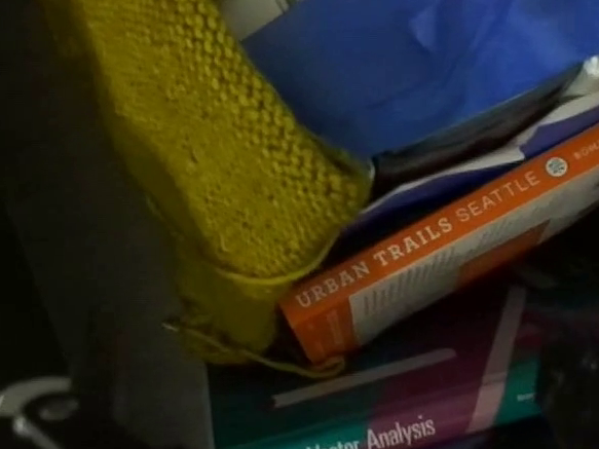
Operator: camera to the spot at (217,98) distance pls
(Unit: centimeters)
Robot: 23.5 cm
Operator: If you measured straight from the spot at (283,233) to the spot at (588,59) with a ruler, what would you get, in centimeters?
Robot: 11.7 cm
Operator: Roughly how far is the spot at (80,178) from the spot at (475,198) in the actual scene, in centimeters?
Robot: 32.2 cm
Operator: Estimate the camera's range to the spot at (283,233). (Unit: centimeters)
Robot: 24.4 cm
Operator: Compute the depth of the spot at (86,26) in camera coordinates. (Unit: centimeters)
Robot: 27.7 cm
Operator: Where along the depth axis is the spot at (475,198), counting from the camera, in centimeters?
Robot: 30.1 cm
Operator: Estimate depth: the spot at (80,178). (Unit: centimeters)
Robot: 53.1 cm
